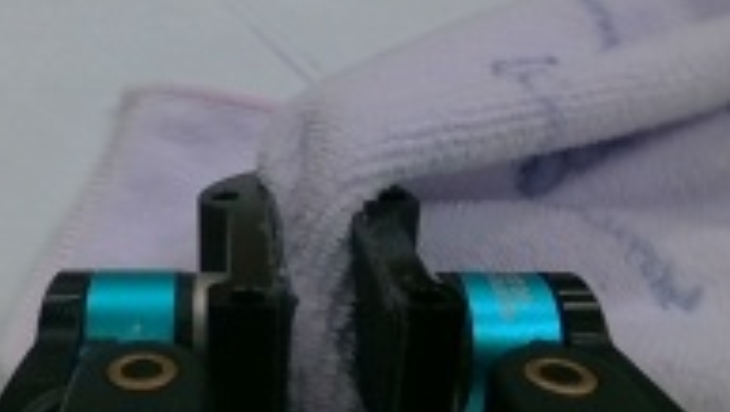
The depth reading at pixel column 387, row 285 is 8.8 cm.
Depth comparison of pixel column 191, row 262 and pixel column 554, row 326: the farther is pixel column 191, row 262.
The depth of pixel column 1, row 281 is 15.6 cm.
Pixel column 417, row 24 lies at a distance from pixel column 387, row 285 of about 16.4 cm.
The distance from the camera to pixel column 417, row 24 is 23.9 cm.
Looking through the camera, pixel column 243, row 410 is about 8.1 cm away.
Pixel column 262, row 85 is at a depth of 21.0 cm.
